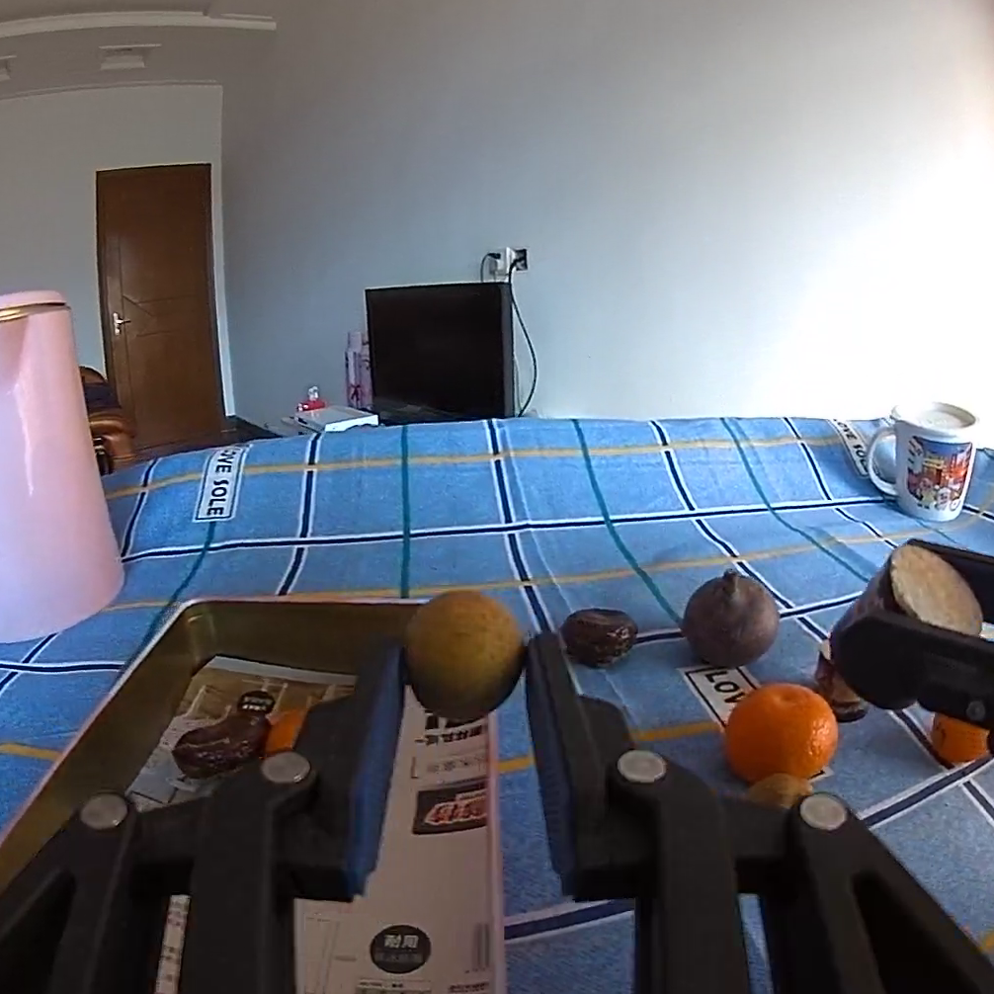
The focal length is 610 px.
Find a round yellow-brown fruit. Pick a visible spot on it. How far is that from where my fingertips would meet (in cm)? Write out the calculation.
Where the fingertips would meet: at (462, 657), depth ≈ 13.1 cm
Round yellow-brown fruit: at (460, 637), depth ≈ 11.3 cm
Forward = object depth − fingertip depth = 11.3 − 13.1 = -1.8 cm
Right of the fingertips ≈ 0.0 cm
Down from the fingertips ≈ -0.9 cm
Distance = √(forward² + right² + down²) = √((-1.8)² + 0.0² + (-0.9)²) = 2.0 cm
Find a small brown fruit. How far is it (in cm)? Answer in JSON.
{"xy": [729, 620], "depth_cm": 26.8}
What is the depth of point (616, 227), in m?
1.49
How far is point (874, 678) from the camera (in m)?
0.11
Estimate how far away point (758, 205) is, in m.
1.16
